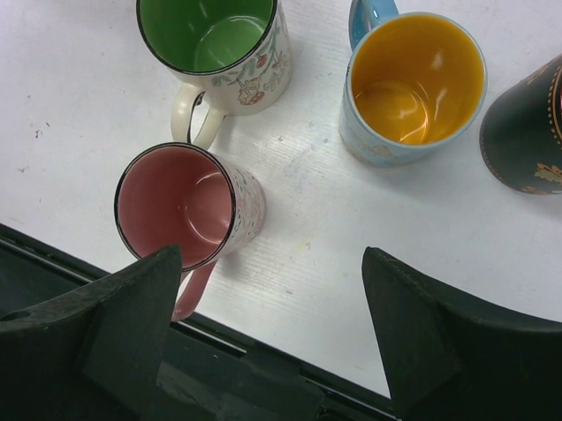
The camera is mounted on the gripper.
As for the point at (x=237, y=383) and the point at (x=135, y=170), the farther away is the point at (x=237, y=383).
The z-distance from the camera to the point at (x=56, y=258) is 374 mm.
In camera coordinates, the point at (x=154, y=288) has a depth of 114 mm.
The camera is separated from the point at (x=326, y=196) by 333 mm.
